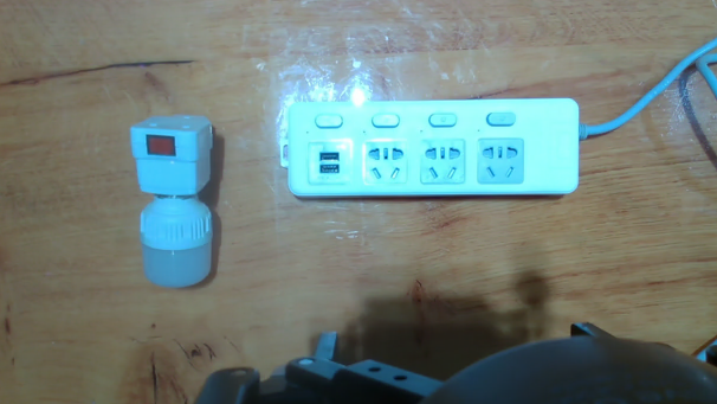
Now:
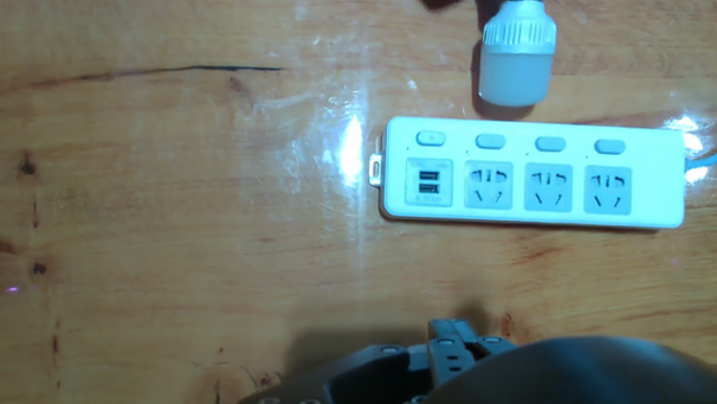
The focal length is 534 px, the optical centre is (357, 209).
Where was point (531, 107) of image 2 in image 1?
[435, 83]
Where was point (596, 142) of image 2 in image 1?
[488, 116]
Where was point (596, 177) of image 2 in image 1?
[489, 148]
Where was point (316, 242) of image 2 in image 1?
[235, 223]
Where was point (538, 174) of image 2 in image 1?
[433, 149]
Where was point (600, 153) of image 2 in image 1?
[492, 126]
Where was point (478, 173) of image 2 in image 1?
[376, 151]
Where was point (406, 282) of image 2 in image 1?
[321, 256]
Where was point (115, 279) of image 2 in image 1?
[55, 265]
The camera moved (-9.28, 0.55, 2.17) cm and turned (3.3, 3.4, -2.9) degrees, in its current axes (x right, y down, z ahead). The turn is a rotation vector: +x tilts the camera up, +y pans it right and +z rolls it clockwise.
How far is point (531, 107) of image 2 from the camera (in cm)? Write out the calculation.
Same point in image 1: (435, 83)
Lens distortion: small
With the camera's turn undone = (435, 83) rotated by (-3.3, -3.4, 2.9) degrees = (408, 119)
Shift in x = 408 − 531 = -123 px
Pixels from centre = 408 − 357 = 51 px
Depth = (focal length × move right − pixels from centre × move ahead) ÷ shift = (534 × (-9.28) − 51 × 2.17) ÷ (-123) = (-4955.52 − 110.67) ÷ (-123) = -5066.19 ÷ (-123) = 41.2 cm
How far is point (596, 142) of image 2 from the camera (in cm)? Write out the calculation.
Same point in image 1: (488, 116)
Lens distortion: small
With the camera's turn undone = (488, 116) rotated by (-3.3, -3.4, 2.9) degrees = (458, 154)
Shift in x = 458 − 596 = -138 px
Pixels from centre = 458 − 357 = 101 px
Depth = (focal length × move right − pixels from centre × move ahead) ÷ shift = (534 × (-9.28) − 101 × 2.17) ÷ (-138) = (-4955.52 − 219.17) ÷ (-138) = -5174.69 ÷ (-138) = 37.5 cm
